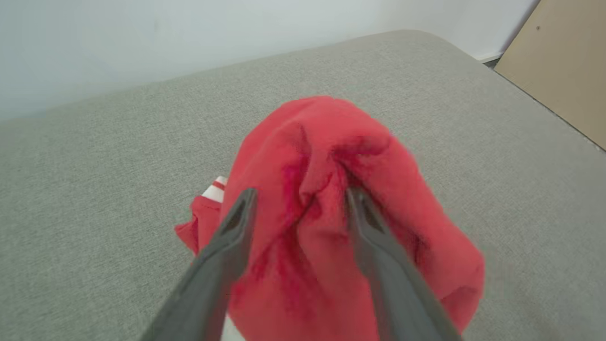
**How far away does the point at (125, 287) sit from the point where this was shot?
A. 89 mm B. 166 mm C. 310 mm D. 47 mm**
B

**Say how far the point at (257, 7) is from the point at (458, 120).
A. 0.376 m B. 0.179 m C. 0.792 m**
A

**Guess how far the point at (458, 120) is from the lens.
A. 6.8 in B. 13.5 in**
B

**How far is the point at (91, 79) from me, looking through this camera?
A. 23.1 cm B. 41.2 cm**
B

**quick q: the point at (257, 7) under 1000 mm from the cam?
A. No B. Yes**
B

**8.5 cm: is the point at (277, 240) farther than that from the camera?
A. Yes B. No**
A

